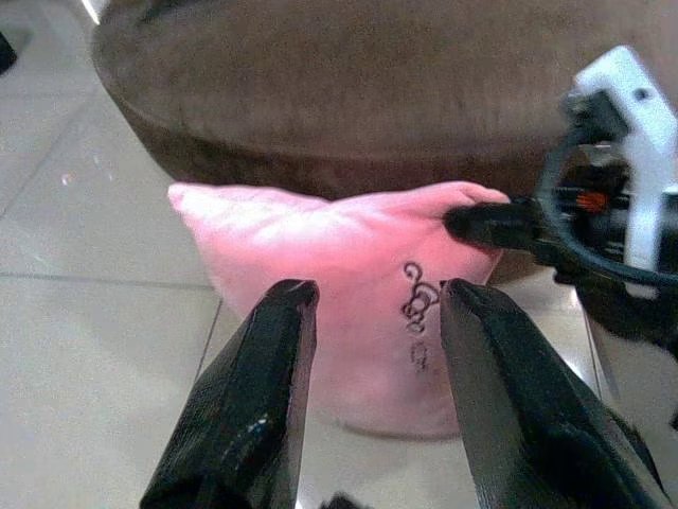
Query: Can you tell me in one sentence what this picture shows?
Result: Between two dark gripper fingers, a pink cushion-like item with dark curly markings is seen by a brown rounded piece of furniture on a pale tiled floor, with another robotic gripper at its upper right corner.
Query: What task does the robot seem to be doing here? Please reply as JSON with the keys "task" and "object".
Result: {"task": "handling a soft item with grippers, possibly picking it up or moving it", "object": "pink cushion-like item"}
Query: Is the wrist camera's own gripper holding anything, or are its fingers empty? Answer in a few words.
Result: Nothing clearly held; its fingers are apart
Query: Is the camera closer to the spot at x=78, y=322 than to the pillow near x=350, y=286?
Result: No.
